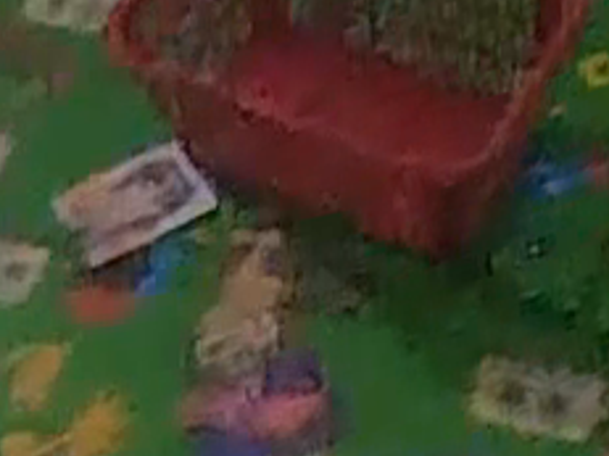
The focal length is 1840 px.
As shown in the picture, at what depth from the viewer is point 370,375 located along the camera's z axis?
1032mm

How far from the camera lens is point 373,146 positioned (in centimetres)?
106.6

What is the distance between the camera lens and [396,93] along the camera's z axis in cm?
107.2

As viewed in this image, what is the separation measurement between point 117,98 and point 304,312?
0.639 feet

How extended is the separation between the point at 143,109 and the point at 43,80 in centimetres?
6.8

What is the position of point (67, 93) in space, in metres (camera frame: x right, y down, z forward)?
(-0.146, -0.082, 1.132)

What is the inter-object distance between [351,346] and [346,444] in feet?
0.223

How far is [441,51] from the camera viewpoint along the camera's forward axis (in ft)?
3.498

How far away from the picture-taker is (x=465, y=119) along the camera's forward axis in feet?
3.504

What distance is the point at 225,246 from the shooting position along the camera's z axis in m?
1.054

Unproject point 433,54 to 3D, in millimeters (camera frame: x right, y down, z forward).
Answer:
(74, -100, 1066)

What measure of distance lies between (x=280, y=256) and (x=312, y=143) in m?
0.068

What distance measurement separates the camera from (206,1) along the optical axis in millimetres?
1092

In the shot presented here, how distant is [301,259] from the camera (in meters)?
1.058

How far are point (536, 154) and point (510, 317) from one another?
0.108m

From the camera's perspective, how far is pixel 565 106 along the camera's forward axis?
109.2 cm

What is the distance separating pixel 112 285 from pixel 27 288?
49 mm

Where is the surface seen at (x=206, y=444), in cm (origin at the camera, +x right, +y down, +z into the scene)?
(-5.2, 11.6, 98.3)
